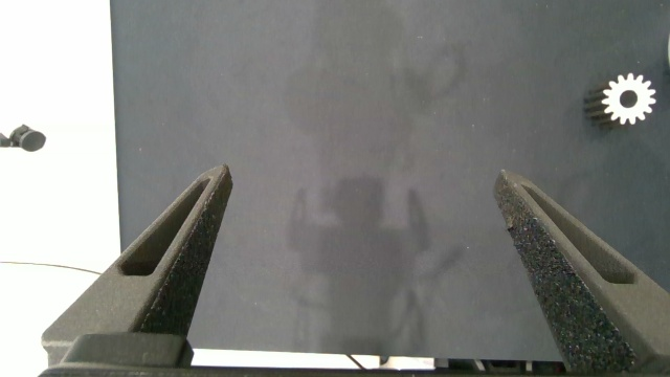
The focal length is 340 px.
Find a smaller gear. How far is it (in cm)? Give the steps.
Pixel: (620, 103)
Endpoints: (609, 82), (633, 124)
Span in pixels = sqrt((633 - 609)**2 + (124 - 82)**2) = 48 px
Actual span ~ 4.1 cm
Distance from the camera = focal length * actual span / span in pixels = 340 * 4.1 / 48 = 29.0 cm
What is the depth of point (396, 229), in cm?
33.1
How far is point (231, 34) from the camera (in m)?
0.33
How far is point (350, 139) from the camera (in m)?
0.33
